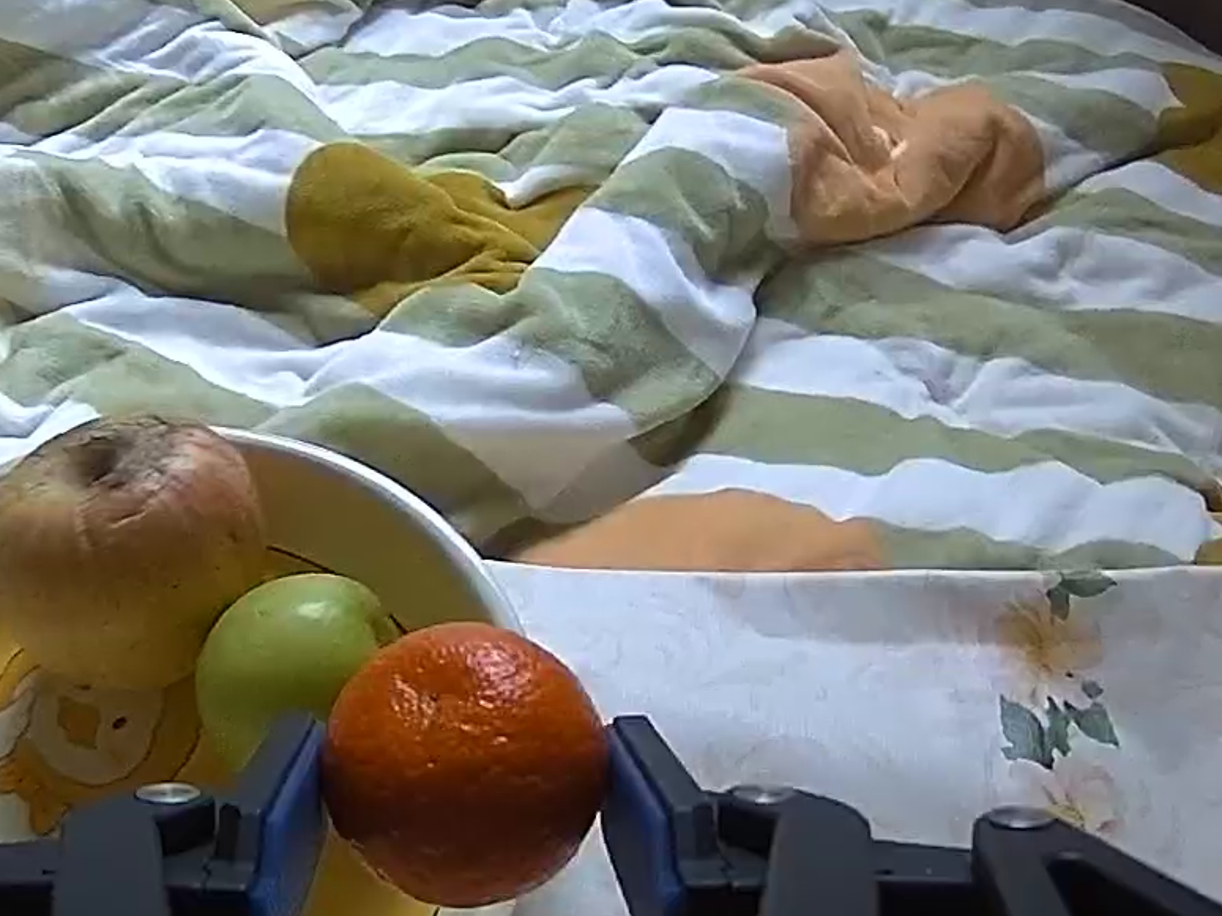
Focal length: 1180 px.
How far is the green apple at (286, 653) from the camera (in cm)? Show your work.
Physical size ≈ 4.7 cm
Edges: (198, 713), (374, 595)
Size in the image = sqrt((374 - 198)^2 + (713 - 595)^2) = 212 px
Depth = focal length * physical size / size in the image = 1180 * 4.7 / 212 = 26.2 cm
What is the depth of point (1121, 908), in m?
0.08
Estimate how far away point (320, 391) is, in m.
0.59
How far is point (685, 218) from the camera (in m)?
0.65
